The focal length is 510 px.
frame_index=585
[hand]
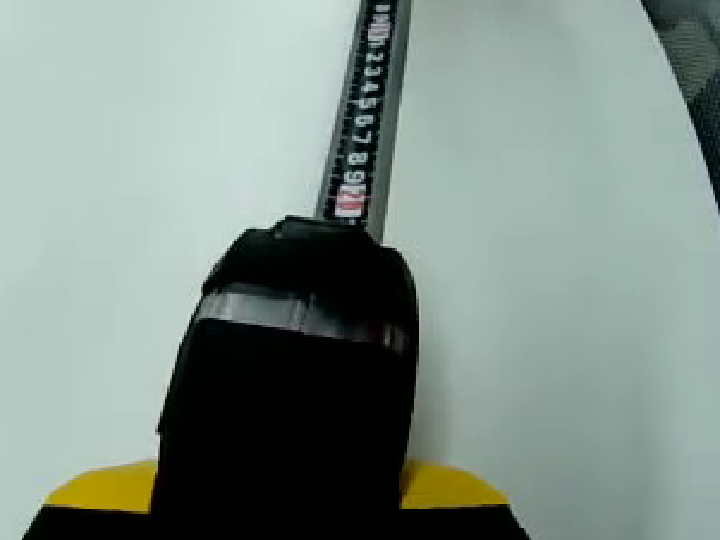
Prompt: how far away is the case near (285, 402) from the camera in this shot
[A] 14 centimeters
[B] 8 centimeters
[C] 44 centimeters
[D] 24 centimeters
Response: [B]

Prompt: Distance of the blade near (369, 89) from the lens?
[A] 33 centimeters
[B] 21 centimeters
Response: [B]

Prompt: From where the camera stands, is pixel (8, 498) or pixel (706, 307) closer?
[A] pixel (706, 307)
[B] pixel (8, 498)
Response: [B]

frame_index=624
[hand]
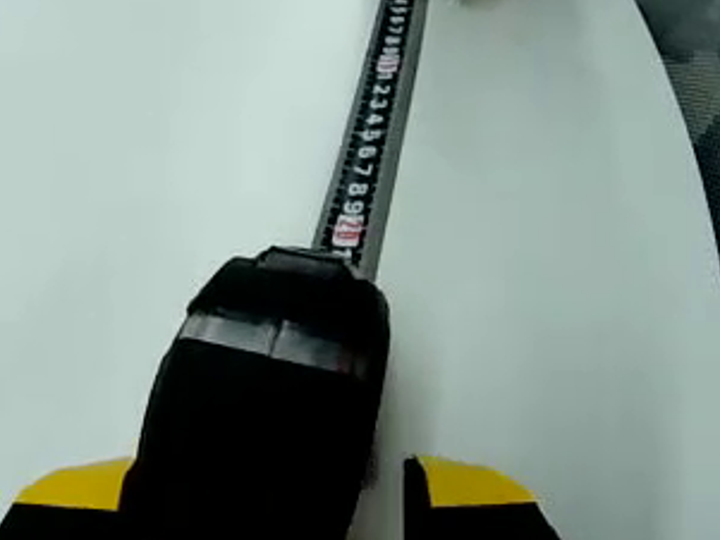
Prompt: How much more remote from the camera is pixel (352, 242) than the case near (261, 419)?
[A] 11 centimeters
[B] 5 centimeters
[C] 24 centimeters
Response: [A]

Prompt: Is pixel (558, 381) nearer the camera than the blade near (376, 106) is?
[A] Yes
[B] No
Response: [A]

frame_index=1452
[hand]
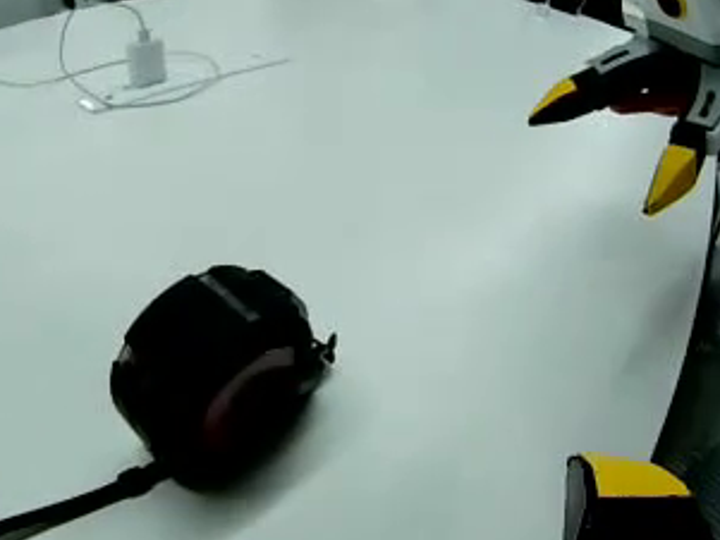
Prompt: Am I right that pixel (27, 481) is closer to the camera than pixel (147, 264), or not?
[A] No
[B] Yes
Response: [B]

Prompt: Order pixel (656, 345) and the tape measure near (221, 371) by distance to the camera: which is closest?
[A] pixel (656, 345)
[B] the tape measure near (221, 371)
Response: [B]

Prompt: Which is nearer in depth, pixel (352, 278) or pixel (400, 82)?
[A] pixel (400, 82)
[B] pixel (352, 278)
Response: [B]

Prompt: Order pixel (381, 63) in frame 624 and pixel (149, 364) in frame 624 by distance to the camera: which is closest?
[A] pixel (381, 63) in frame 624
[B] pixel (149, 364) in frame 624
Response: [B]

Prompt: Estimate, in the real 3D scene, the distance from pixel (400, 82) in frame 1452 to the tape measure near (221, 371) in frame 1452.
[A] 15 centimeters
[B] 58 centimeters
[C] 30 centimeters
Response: [B]

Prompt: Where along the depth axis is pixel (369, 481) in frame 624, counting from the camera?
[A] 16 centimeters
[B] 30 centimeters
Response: [A]

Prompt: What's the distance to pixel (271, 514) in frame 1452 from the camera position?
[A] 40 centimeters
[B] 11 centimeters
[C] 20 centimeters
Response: [C]

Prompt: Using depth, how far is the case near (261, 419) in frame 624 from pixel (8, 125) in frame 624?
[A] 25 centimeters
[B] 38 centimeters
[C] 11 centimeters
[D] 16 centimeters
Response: [A]

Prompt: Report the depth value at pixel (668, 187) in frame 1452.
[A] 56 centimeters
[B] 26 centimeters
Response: [B]

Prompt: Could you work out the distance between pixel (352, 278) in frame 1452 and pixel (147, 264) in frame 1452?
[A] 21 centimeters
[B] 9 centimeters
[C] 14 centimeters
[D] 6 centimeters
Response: [C]

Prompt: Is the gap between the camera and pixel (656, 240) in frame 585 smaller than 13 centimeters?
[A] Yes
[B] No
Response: [B]

